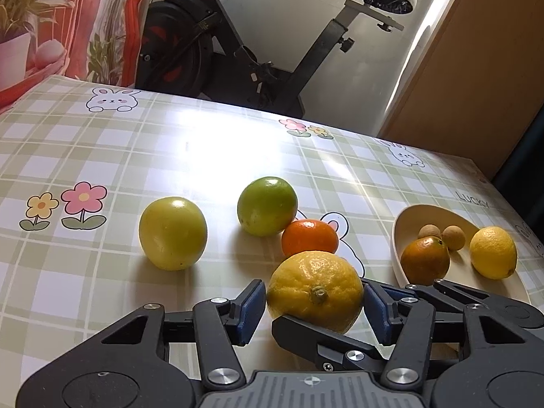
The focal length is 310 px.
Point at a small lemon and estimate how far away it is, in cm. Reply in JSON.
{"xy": [493, 251], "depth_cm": 28.8}
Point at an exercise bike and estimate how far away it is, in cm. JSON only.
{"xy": [222, 42], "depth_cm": 91.1}
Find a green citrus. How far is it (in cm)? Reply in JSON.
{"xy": [267, 207], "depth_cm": 22.0}
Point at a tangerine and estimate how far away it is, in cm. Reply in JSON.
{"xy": [310, 237], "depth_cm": 21.9}
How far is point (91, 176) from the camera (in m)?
0.21
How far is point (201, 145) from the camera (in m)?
0.31
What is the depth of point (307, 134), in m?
0.42
